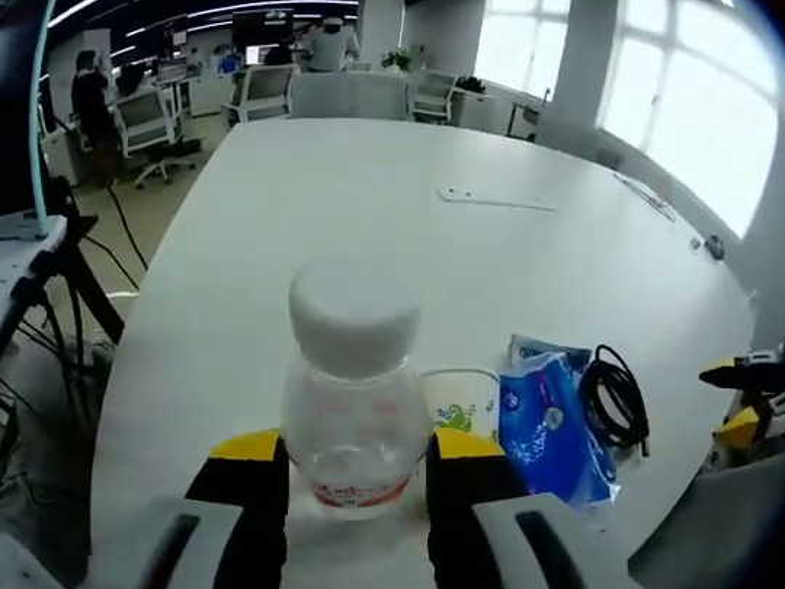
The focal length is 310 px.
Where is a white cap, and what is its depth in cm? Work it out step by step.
Pixel: (353, 310)
Endpoints: (291, 318), (417, 318)
Size in the image = 417 - 291 = 126 px
True size: about 2.7 cm
Distance from the camera = focal length * true size / size in the image = 310 * 2.7 / 126 = 6.6 cm
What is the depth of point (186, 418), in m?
0.20
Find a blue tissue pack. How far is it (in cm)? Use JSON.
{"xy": [544, 434], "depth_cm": 19.1}
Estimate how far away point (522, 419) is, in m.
0.20
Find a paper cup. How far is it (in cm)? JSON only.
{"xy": [460, 397], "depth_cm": 17.4}
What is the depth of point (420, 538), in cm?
15.7
